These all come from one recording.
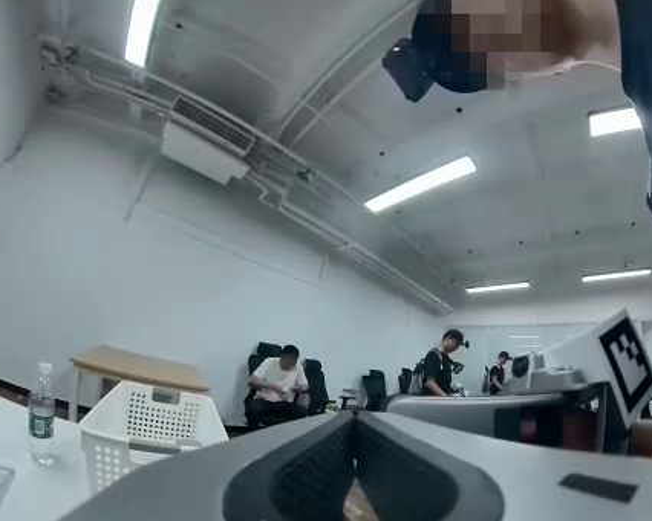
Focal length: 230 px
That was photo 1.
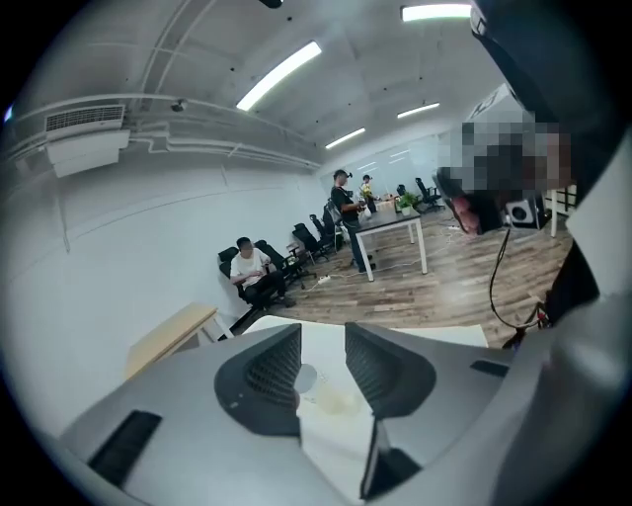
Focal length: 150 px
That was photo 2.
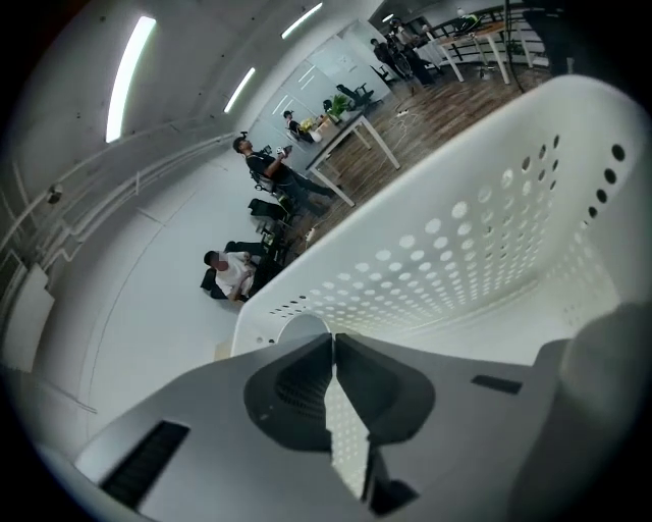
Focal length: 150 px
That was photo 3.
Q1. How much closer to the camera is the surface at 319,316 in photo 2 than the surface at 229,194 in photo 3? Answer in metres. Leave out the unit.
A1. 1.15

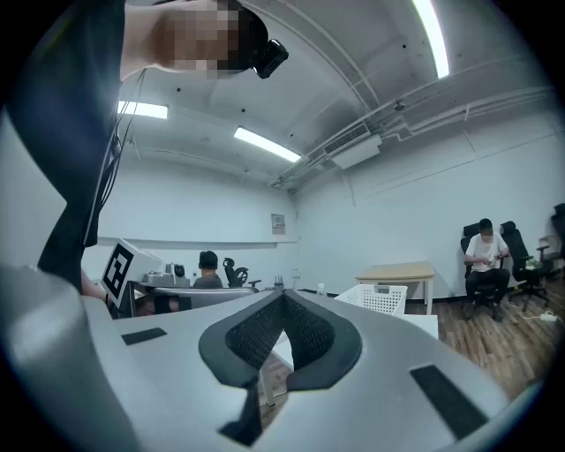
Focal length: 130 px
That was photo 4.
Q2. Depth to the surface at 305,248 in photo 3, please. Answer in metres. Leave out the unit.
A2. 2.52

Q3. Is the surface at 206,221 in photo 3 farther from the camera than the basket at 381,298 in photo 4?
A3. Yes

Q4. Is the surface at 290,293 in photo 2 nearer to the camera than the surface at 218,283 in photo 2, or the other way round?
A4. surface at 218,283 in photo 2

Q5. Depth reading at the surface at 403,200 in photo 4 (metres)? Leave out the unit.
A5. 1.92

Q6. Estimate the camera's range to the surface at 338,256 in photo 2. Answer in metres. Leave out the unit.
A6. 3.50

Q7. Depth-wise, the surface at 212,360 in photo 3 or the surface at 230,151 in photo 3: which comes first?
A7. surface at 212,360 in photo 3

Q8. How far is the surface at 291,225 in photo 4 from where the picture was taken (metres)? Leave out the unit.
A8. 4.10

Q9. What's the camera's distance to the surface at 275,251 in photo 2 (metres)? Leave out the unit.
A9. 2.95

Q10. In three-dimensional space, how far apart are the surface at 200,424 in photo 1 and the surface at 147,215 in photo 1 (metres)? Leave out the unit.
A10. 2.62

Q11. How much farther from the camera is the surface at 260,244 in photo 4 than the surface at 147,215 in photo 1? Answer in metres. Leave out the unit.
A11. 1.07

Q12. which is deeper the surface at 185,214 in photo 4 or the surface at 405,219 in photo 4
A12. surface at 185,214 in photo 4

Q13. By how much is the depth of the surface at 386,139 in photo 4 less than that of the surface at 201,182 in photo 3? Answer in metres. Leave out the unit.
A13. 0.42

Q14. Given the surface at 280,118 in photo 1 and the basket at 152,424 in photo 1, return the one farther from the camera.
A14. surface at 280,118 in photo 1

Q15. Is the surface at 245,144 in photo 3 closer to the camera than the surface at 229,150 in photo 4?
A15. Yes

